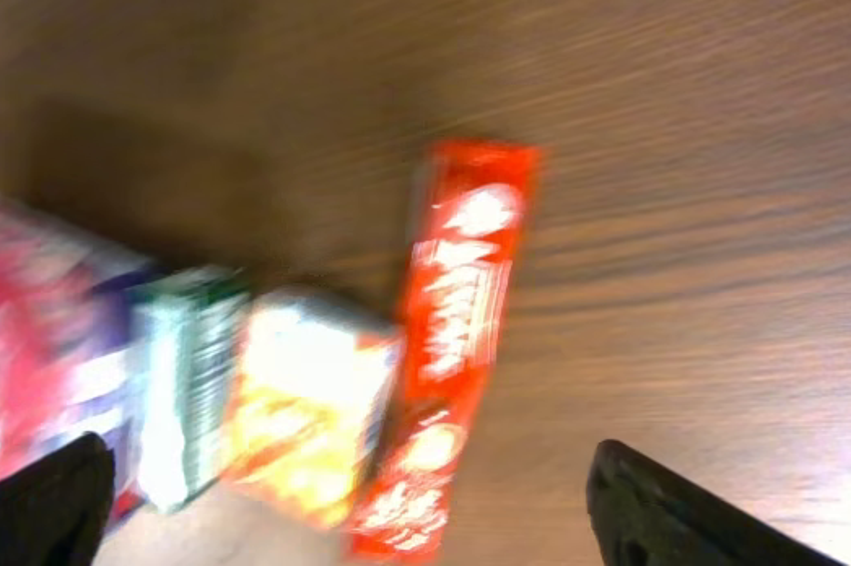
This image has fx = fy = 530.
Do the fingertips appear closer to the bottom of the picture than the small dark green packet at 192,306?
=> Yes.
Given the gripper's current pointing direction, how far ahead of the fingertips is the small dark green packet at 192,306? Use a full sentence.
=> To be level with the small dark green packet at 192,306, the gripper must still advance 10.3 centimeters.
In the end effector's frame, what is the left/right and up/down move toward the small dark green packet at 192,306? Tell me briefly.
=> Move 5.9 centimeters left and 2.3 centimeters down.
